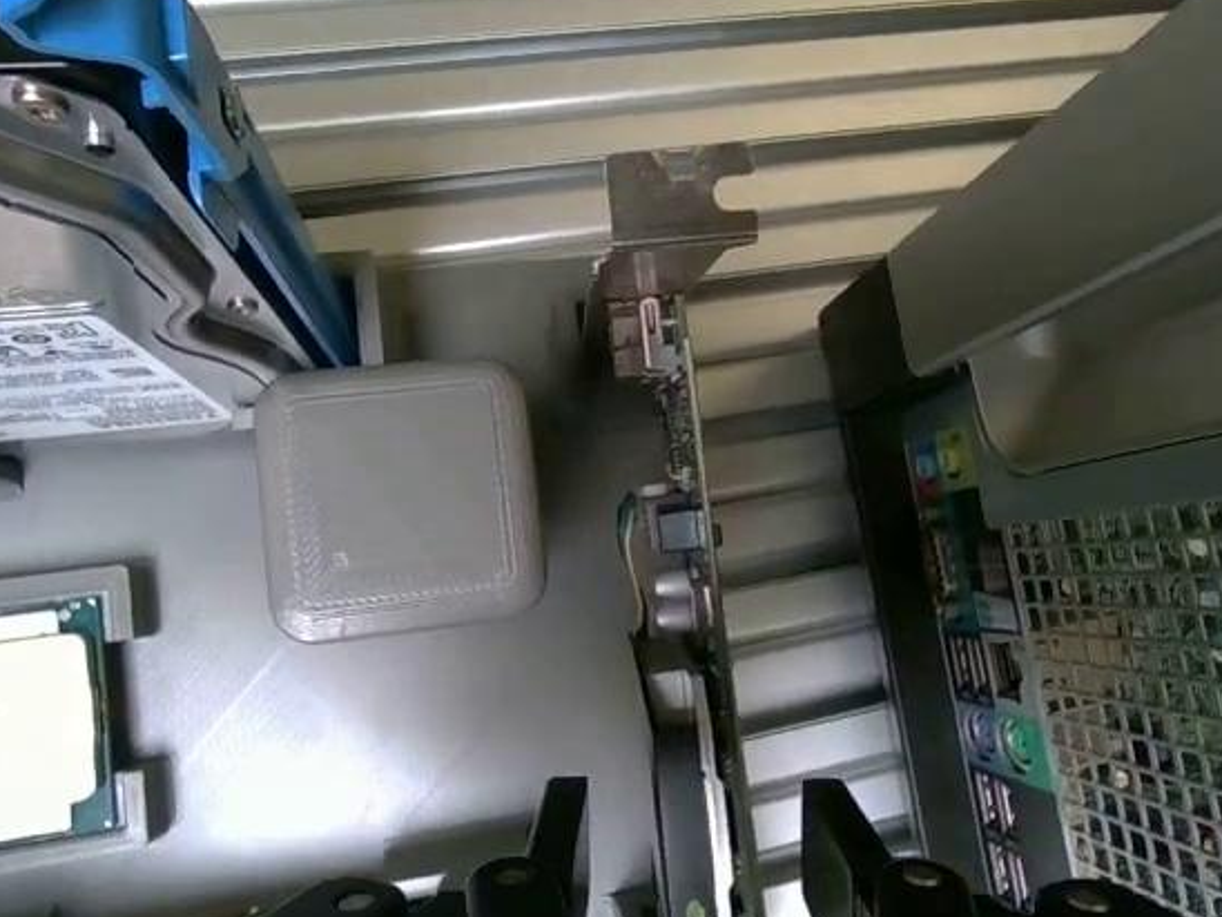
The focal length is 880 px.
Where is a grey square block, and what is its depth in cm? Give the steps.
Position in the image: (398, 467)
Endpoints: (263, 512), (533, 485)
Size in the image = sqrt((533 - 263)^2 + (512 - 485)^2) = 271 px
Real size ≈ 2.8 cm
Distance = focal length * real size / size in the image = 880 * 2.8 / 271 = 9.1 cm
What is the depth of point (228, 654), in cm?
21.4
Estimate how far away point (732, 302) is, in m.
0.25
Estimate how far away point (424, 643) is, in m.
0.22
